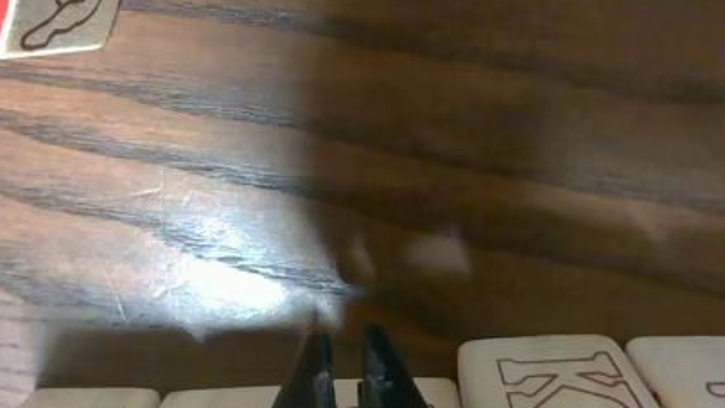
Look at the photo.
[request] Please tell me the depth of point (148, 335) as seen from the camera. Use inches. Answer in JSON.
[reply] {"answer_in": 4.8}
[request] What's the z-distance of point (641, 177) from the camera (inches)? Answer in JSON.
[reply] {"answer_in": 4.1}
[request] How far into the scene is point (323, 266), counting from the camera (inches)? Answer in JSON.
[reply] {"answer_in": 4.5}
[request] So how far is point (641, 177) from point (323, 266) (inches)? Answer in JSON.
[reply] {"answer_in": 2.3}
